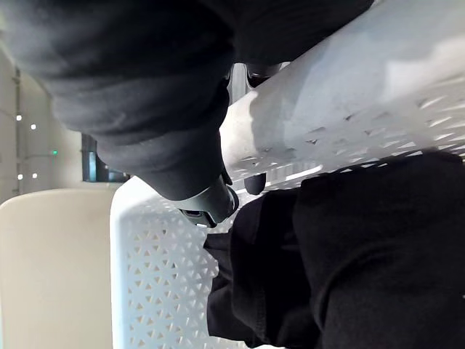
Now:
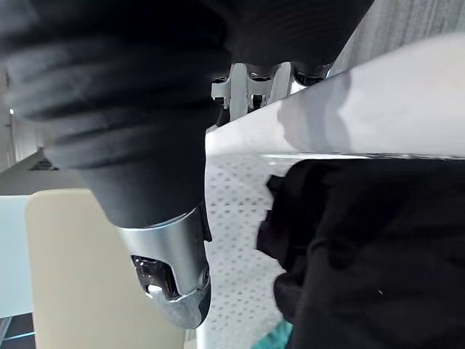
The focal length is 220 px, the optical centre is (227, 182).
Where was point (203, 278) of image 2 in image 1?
on the gripper
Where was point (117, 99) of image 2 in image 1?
on the gripper
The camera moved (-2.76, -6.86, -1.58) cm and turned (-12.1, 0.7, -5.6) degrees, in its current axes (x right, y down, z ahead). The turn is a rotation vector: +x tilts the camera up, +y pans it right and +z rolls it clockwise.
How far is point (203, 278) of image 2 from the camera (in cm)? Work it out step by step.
In image 1: it moves with the camera, so can't triangulate
Depth ≈ 8.2 cm
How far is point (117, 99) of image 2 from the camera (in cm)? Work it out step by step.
In image 1: it moves with the camera, so can't triangulate
Depth ≈ 4.5 cm
